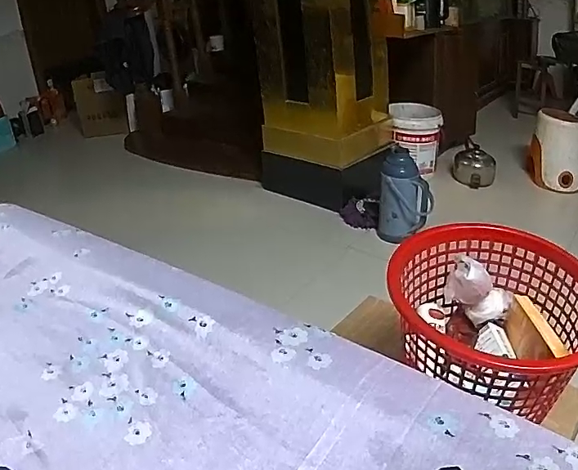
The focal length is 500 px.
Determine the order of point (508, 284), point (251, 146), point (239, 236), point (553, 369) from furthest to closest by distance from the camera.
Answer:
1. point (251, 146)
2. point (239, 236)
3. point (508, 284)
4. point (553, 369)

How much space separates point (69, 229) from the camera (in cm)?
62.8

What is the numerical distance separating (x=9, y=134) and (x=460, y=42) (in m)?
3.632

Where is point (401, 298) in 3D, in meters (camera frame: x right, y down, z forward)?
(0.092, 0.049, 0.398)

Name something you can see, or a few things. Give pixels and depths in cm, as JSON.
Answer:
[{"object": "purple flowered tablecloth", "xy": [106, 407], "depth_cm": 34.8}]

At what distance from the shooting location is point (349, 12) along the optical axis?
6.527 ft

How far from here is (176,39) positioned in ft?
10.941

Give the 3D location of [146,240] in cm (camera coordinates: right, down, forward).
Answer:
(-62.9, 1.7, 218.0)

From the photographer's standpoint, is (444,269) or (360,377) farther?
(444,269)

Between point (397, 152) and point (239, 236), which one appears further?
point (239, 236)

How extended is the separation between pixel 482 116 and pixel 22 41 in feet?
13.607

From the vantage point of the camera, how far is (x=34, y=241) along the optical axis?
60.4 cm

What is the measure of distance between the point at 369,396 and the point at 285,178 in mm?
2110

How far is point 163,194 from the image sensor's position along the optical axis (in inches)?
103.06

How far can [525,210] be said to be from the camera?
2261 millimetres

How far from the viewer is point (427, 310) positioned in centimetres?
47.7

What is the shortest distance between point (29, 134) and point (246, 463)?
15.175 ft

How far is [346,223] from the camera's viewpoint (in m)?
2.186
